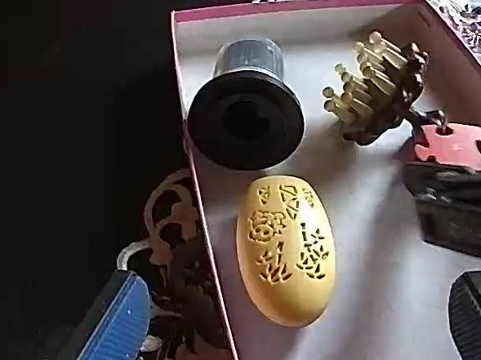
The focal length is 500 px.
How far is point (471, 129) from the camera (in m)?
0.28
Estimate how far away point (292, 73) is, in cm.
32.6
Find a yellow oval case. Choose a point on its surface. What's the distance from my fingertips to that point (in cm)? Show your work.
Where the fingertips would meet: pixel (296, 270), depth ≈ 13.1 cm
Yellow oval case: pixel (283, 234), depth ≈ 21.2 cm
Ahead = object depth − fingertip depth = 21.2 − 13.1 = 8.1 cm
Right of the fingertips ≈ -0.6 cm
Down from the fingertips ≈ 0.6 cm
Distance = √(ahead² + right² + down²) = √(8.1² + (-0.6)² + 0.6²) = 8.1 cm
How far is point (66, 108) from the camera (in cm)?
29.2
